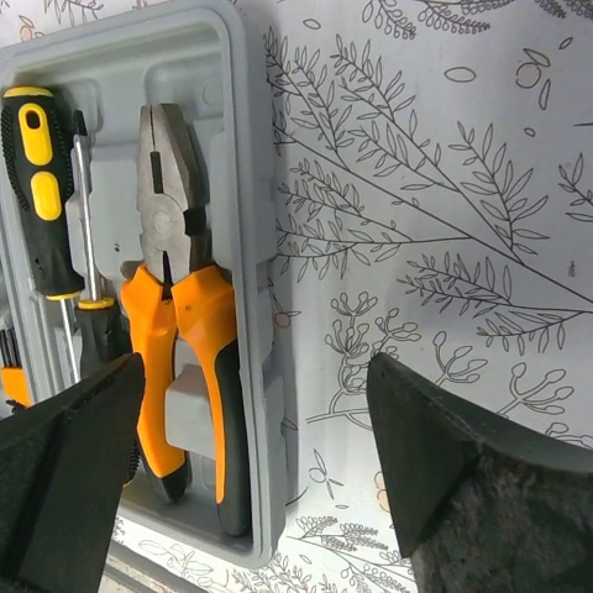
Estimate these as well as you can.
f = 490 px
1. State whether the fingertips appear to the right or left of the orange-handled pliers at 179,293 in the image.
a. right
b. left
a
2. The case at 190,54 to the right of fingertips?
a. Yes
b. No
b
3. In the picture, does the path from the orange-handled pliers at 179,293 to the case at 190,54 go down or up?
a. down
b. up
b
